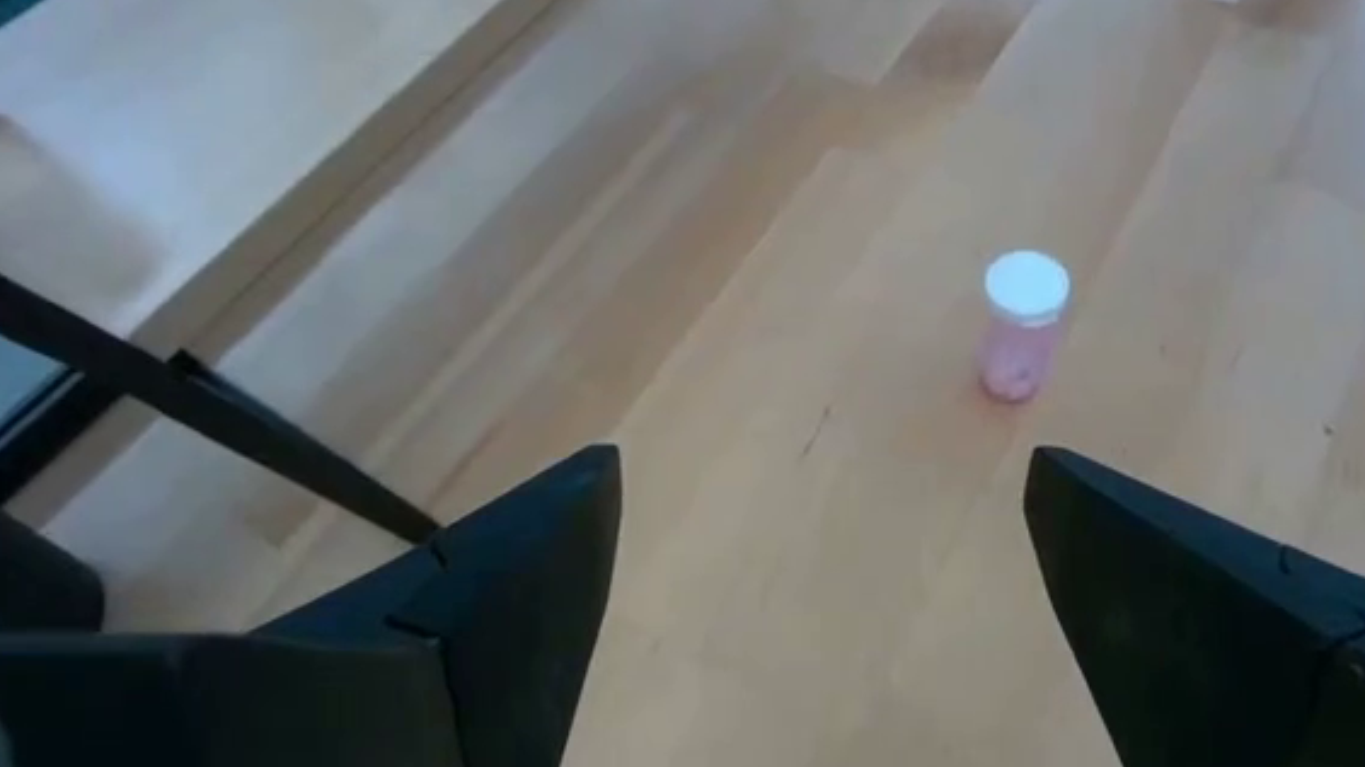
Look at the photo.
1. How wide does the small bottle at x=1024, y=277 measure?
Best guess: 2.2 cm.
2. distance from camera to the small bottle at x=1024, y=277?
Approximately 25.6 cm.
